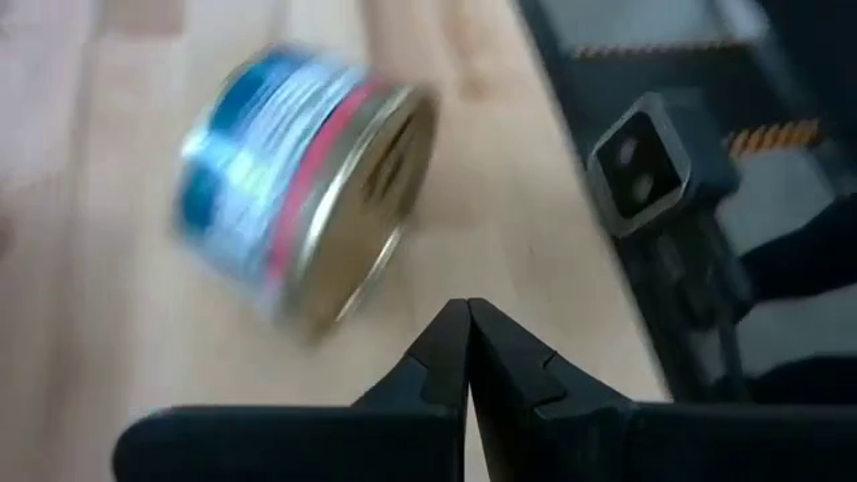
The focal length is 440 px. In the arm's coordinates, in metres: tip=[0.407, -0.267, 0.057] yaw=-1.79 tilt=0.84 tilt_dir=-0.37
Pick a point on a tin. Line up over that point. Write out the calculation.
Tin: at (308, 188)
Spot straight below the gripper: (431, 370)
Offset right in the picture ≈ -0.041 m
Offset up in the picture ≈ 0.024 m
Picture right, in the arm's axes = (cos(yaw), sin(yaw)) = (cos(-1.79), sin(-1.79)) = (-0.217, -0.976)
Picture up, in the arm's axes = (-sin(yaw), cos(yaw)) = (0.976, -0.217)
Move = offset right × picture right + offset up × picture up = -0.041 × (-0.217, -0.976) + 0.024 × (0.976, -0.217) = (0.032, 0.035) m
Goal = tip + move = (0.407, -0.267) + (0.032, 0.035) = (0.439, -0.232) m
Length of the move = √(0.032² + 0.035²) = 0.047 m
Lined up to begin with (within 0.02 m)? 0.047 ≥ 0.02, so no
